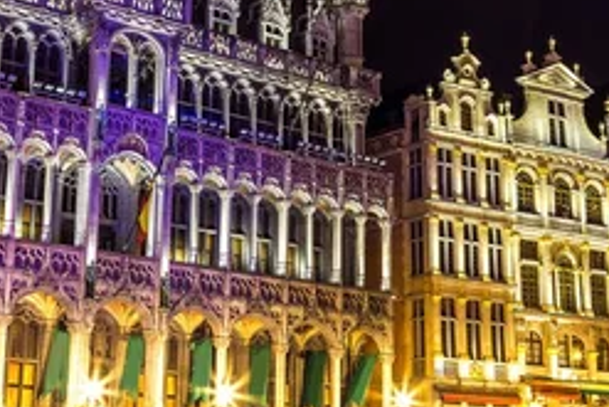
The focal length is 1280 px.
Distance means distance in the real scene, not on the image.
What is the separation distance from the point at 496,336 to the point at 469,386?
3.13 m

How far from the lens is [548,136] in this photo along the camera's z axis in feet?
207

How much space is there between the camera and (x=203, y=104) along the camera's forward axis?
5175cm

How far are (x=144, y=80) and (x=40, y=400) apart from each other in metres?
12.9

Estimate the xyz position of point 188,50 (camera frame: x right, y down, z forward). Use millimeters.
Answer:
(-4639, -6122, 50721)

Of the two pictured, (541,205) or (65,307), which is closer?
(65,307)

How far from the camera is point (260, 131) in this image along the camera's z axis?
53.7 metres

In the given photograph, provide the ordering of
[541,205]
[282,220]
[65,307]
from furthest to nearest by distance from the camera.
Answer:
[541,205] > [282,220] > [65,307]

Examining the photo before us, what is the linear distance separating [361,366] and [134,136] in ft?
46.4

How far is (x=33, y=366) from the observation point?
43.5m

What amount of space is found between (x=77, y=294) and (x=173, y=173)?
6456 mm

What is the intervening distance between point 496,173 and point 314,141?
987 centimetres

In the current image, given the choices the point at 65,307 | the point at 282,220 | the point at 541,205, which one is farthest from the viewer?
the point at 541,205

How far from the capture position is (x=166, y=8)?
4864 cm

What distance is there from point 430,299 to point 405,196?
5.09 m

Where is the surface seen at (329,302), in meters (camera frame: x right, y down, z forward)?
(0.97, 3.94, 52.13)

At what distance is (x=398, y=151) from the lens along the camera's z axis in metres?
59.5

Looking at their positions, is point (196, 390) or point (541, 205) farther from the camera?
point (541, 205)

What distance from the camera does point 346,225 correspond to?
54.7 m

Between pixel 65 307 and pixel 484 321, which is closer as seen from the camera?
pixel 65 307

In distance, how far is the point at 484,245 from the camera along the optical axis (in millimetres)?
58729

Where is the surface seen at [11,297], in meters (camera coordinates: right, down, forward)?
(-9.67, 3.09, 41.89)

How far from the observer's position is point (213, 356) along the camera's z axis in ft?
158
